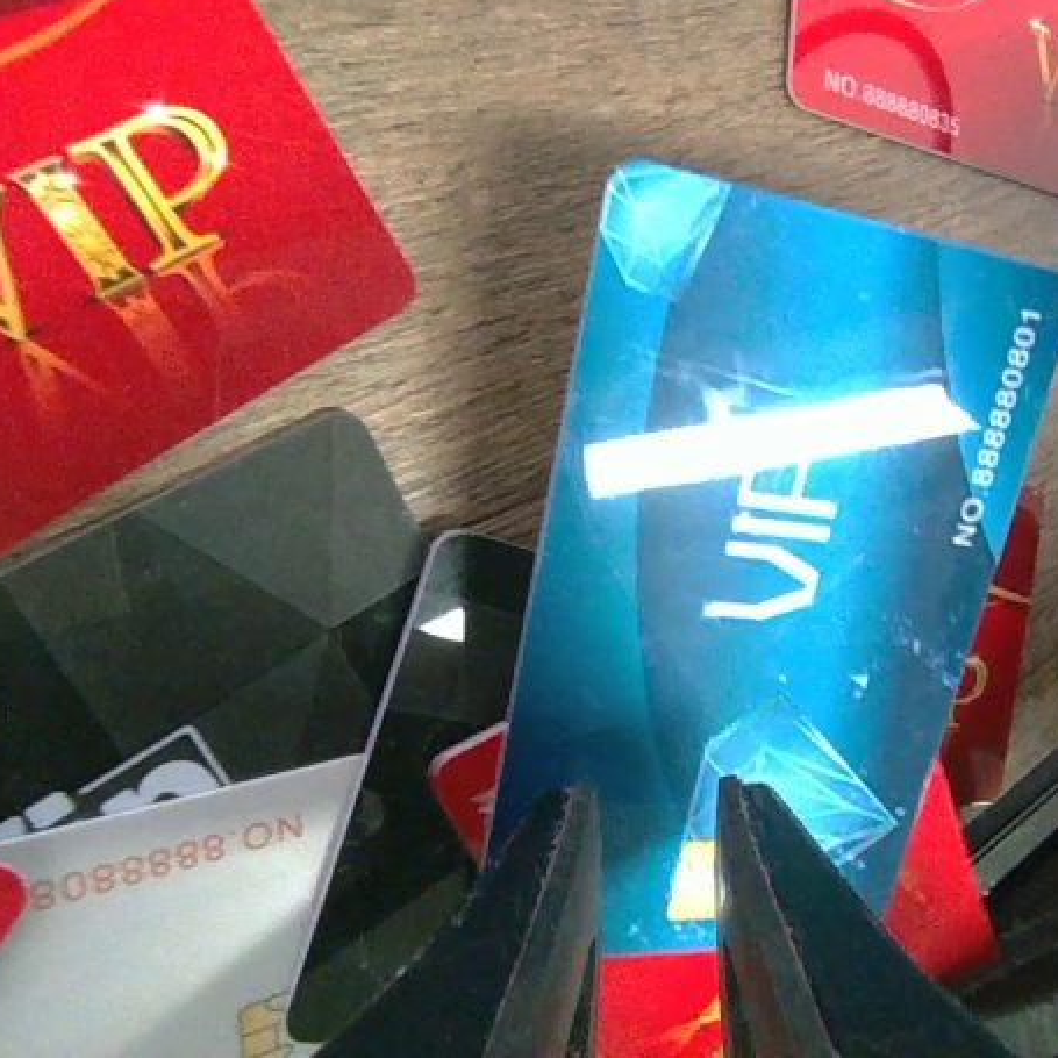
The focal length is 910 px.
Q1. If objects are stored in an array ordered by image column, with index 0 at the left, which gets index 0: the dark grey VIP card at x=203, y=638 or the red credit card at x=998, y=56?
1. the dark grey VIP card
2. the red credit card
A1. 1. the dark grey VIP card

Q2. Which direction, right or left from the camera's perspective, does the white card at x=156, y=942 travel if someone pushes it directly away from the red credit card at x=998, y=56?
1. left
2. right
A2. 1. left

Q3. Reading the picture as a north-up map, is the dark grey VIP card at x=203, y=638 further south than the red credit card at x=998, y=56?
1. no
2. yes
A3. 2. yes

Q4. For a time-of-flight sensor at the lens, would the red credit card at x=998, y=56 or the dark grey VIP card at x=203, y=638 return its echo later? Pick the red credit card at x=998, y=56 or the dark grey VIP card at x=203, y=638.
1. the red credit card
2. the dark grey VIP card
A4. 1. the red credit card

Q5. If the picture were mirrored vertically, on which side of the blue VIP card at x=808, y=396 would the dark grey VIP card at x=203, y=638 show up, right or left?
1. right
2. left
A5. 2. left

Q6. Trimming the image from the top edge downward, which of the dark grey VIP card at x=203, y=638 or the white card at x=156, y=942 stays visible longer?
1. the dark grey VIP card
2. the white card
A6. 2. the white card

